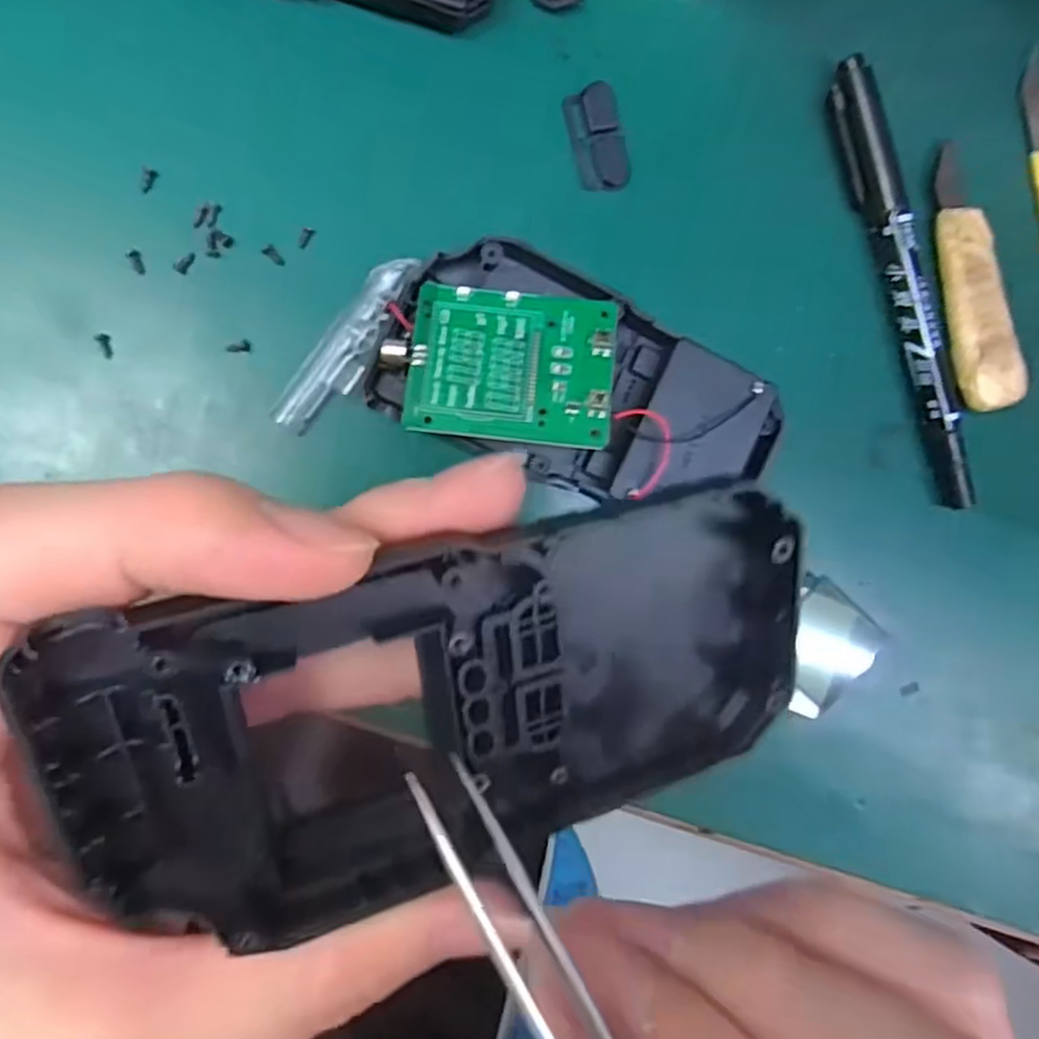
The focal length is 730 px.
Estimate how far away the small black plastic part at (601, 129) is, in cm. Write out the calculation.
Edge pixels: (588, 83), (612, 191)
Physical span across the view ≈ 3.3 cm
Apparent span = √((612 - 588)² + (191 - 83)²) = 111 px
Depth = focal length × physical span / apparent span = 730 × 3.3 / 111 = 21.7 cm
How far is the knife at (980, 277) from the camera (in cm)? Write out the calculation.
Edge pixels: (941, 143), (1007, 408)
Physical span across the view ≈ 8.4 cm
Apparent span = √((1007 - 941)² + (408 - 143)²) = 273 px
Depth = focal length × physical span / apparent span = 730 × 8.4 / 273 = 22.5 cm
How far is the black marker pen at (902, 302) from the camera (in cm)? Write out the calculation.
Edge pixels: (841, 60), (965, 509)
Physical span across the view ≈ 14.2 cm
Apparent span = √((965 - 841)² + (509 - 60)²) = 466 px
Depth = focal length × physical span / apparent span = 730 × 14.2 / 466 = 22.2 cm
